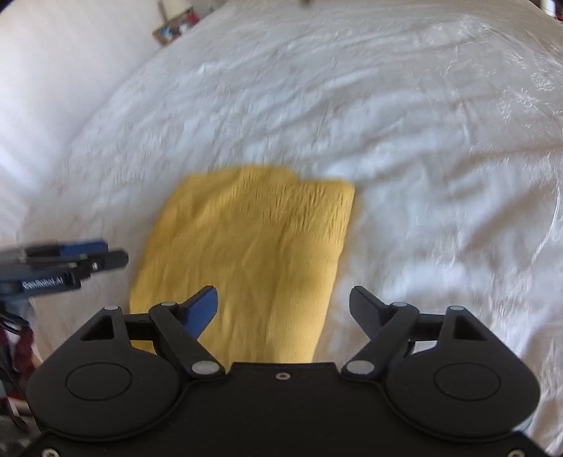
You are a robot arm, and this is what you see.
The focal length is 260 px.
Q1. Depth to the spot at pixel <85, 168>, please. (in mm) No need to be exact.
A1. 503

Q2. Which lies at the greater depth: the spot at pixel <368, 55> or the spot at pixel <207, 105>?
A2. spot at pixel <207, 105>

Q3. How far back from the lens is the spot at pixel <168, 50>, in mm? No need to be exact.
A3. 792

